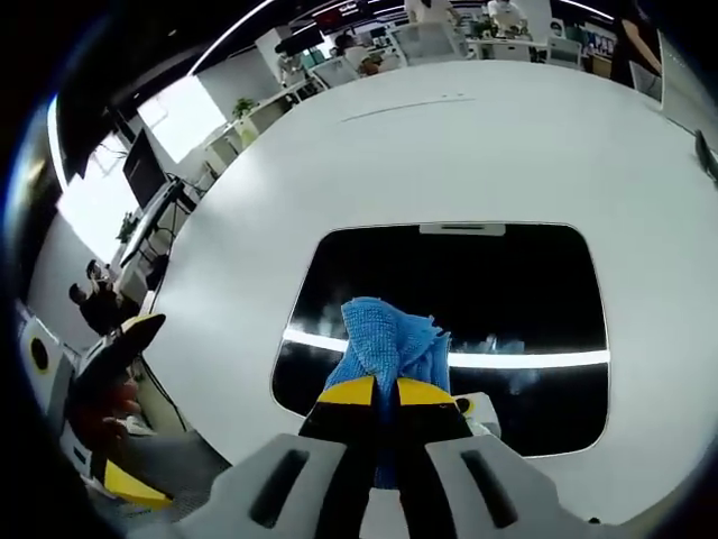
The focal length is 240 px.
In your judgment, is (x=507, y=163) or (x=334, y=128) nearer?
(x=507, y=163)

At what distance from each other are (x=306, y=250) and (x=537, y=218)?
21.4 cm

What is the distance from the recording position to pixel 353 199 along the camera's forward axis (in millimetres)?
248

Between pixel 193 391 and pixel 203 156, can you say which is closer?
pixel 193 391

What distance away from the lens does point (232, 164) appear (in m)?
0.66

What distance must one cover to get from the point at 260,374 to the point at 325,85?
88.45 inches

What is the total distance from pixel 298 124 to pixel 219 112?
4.68 m

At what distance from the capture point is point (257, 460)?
0.04 meters

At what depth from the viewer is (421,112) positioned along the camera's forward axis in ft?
1.12

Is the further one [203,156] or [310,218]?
[203,156]

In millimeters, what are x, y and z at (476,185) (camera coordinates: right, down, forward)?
(99, -83, 197)

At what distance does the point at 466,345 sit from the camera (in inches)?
4.97

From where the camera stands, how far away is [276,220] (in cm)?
28.5

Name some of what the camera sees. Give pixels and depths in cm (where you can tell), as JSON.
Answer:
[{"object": "nubby blue cloth", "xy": [387, 338], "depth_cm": 11.1}, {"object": "glossy dark rounded-rectangle mirror", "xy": [449, 270]}]

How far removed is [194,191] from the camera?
3268 millimetres

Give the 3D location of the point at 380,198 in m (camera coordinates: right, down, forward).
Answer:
(0.010, -0.077, 0.233)

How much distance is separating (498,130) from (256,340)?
377mm

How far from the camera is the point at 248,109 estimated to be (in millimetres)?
2978
